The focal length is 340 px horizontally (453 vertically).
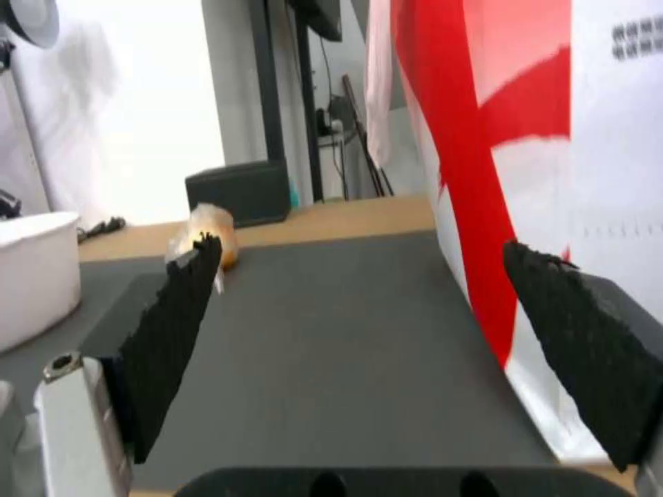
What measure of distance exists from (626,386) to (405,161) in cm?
305.2

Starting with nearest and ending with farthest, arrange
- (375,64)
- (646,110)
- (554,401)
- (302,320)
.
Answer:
(646,110), (554,401), (375,64), (302,320)

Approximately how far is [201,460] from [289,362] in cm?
9.7

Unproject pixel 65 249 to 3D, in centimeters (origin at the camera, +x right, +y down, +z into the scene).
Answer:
(-34.3, 0.1, 42.9)

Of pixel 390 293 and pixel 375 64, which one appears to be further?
pixel 390 293

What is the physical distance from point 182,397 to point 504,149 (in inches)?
11.02

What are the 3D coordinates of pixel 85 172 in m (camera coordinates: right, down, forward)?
(-0.682, -0.156, 0.921)

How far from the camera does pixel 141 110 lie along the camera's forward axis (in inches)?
33.87

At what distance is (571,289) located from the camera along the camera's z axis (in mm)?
88

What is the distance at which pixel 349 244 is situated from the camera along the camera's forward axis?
0.544 metres

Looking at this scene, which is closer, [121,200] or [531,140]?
[531,140]

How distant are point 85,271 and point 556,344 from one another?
742 millimetres

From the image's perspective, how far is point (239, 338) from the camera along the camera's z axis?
35.2cm

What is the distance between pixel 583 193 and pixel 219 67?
0.861 meters

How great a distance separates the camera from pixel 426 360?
0.927 feet

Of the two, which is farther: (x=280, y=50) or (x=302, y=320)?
(x=280, y=50)

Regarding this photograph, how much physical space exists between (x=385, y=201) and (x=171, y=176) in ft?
1.851

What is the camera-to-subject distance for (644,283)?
170mm

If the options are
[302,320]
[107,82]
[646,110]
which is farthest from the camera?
[107,82]

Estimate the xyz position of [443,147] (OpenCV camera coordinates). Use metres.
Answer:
(0.077, -0.052, 0.231)

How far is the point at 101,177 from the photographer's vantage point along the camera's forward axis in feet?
3.008

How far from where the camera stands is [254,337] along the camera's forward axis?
34.8cm

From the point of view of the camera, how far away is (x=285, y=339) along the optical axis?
34.0cm
